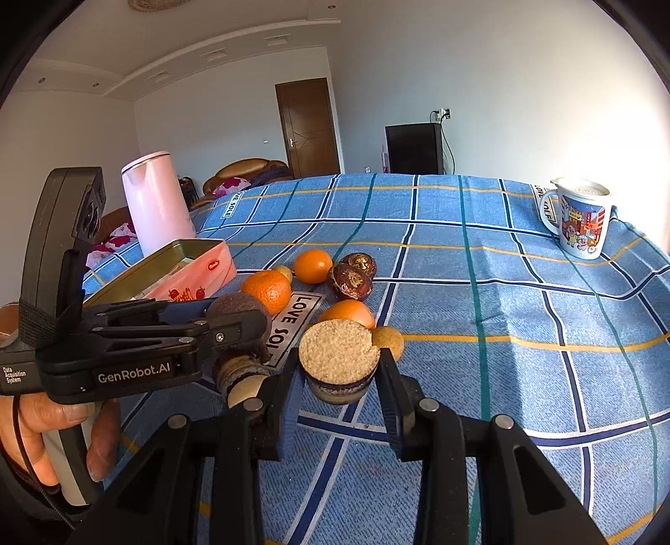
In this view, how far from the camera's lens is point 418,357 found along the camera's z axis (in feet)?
0.541

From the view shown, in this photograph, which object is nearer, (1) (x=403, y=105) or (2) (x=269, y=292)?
(2) (x=269, y=292)

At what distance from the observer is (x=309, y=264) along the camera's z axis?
9.95 inches

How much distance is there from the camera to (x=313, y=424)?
13.4cm

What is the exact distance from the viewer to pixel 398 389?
0.276 ft

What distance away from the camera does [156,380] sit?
0.080m

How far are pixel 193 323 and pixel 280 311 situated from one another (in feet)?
0.364

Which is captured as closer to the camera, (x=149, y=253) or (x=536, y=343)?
(x=536, y=343)

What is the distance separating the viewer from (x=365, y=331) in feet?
0.355

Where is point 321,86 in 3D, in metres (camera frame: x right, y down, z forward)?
(-0.290, -3.466, 3.425)

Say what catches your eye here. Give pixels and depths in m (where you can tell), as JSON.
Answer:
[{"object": "cut fruit", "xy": [239, 375], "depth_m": 0.122}, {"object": "pink kettle", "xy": [157, 201], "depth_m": 0.400}, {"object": "mug", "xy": [580, 222]}]

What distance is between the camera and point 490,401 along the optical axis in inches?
4.75

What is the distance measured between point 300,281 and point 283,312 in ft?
0.168

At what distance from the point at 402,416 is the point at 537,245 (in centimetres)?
33.8

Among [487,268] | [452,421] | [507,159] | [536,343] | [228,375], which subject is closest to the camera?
[452,421]

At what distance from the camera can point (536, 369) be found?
13.0 centimetres

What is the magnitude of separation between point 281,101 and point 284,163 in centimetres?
120.2

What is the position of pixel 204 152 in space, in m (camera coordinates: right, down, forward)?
(-2.221, -2.271, 3.437)
